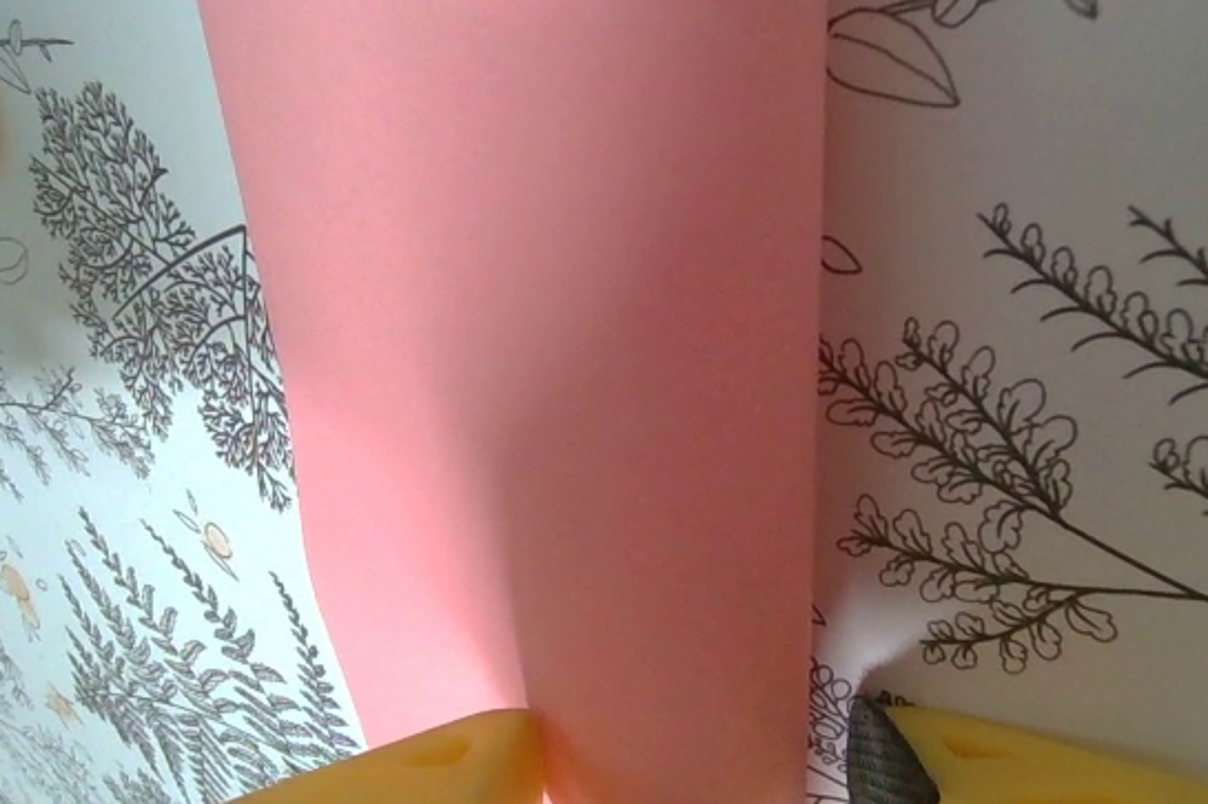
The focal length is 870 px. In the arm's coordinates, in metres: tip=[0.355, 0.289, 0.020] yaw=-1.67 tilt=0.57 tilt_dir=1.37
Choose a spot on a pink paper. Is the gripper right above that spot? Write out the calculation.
Pink paper: at (521, 105)
Spot straight below the gripper: (709, 743)
Offset right in the image ≈ -0.014 m
Offset up in the image ≈ 0.065 m
Image right, in the arm's axes = (cos(yaw), sin(yaw)) = (cos(-1.67), sin(-1.67)) = (-0.099, -0.995)
Image up, in the arm's axes = (-sin(yaw), cos(yaw)) = (0.995, -0.099)
Move = offset right · image right + offset up · image up = -0.014 · (-0.099, -0.995) + 0.065 · (0.995, -0.099) = (0.066, 0.007) m
New position = tip + move = (0.355, 0.289) + (0.066, 0.007) = (0.421, 0.296) m
Length of the move = √(0.066² + 0.007²) = 0.066 m
Lined up (within 0.02 m)? 0.066 ≥ 0.02, so no
